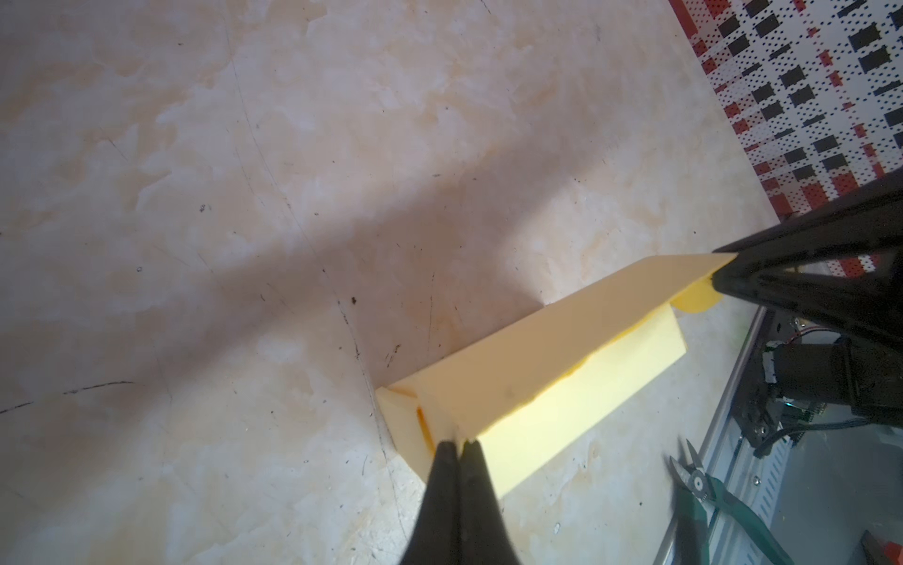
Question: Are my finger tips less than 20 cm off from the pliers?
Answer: no

